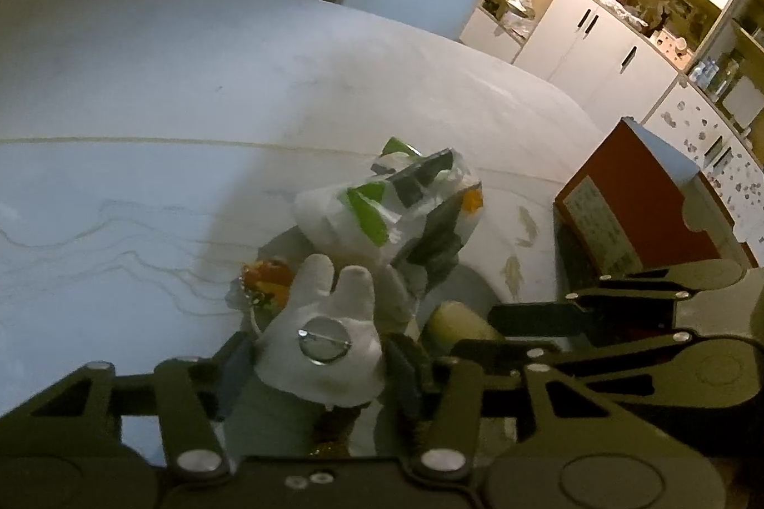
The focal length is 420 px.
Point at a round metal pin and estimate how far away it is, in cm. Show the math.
Location: (321, 339)
Endpoints: (300, 350), (346, 330)
Apparent span = sqrt((346 - 300)^2 + (350 - 330)^2) = 50 px
Real span: about 1.7 cm
Distance = focal length * real span / apparent span = 420 * 1.7 / 50 = 14.3 cm
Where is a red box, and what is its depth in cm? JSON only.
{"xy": [632, 206], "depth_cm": 27.1}
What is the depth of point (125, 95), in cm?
24.5
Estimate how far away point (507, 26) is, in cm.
240.5
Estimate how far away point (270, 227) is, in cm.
21.9
